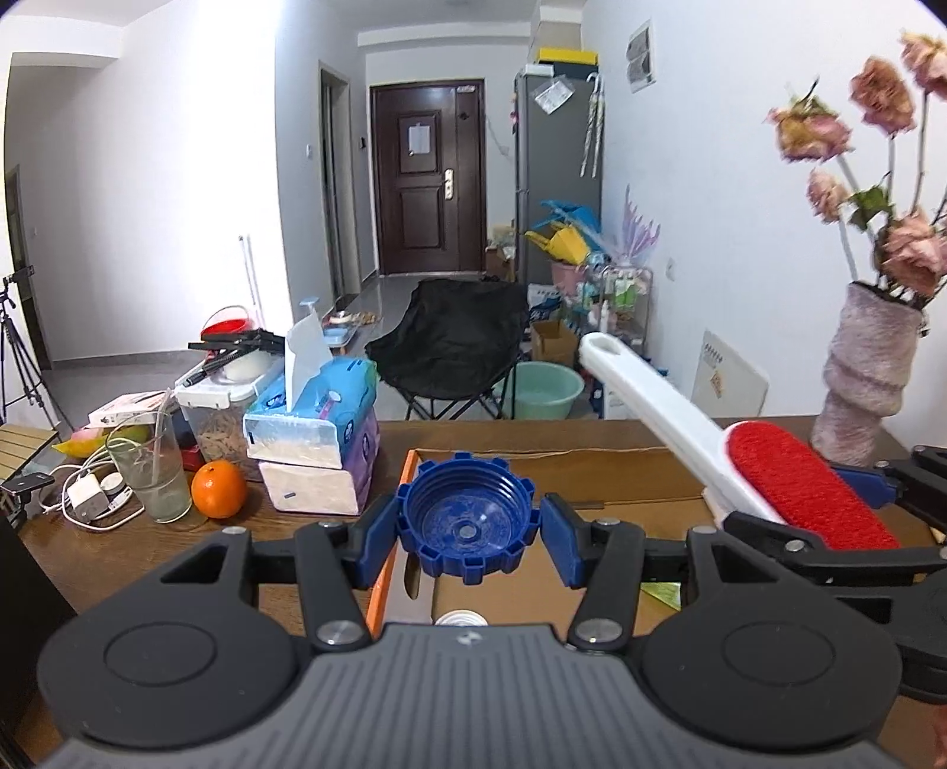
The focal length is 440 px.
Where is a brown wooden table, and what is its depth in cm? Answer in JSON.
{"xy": [148, 551], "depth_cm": 35.8}
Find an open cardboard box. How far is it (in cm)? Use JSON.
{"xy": [592, 468], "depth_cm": 41.7}
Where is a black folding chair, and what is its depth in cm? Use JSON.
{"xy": [450, 349], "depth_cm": 169.5}
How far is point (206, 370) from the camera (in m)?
0.437
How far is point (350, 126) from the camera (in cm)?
336.2
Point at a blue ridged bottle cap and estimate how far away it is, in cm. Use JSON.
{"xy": [466, 522], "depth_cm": 16.1}
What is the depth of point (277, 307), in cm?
257.4
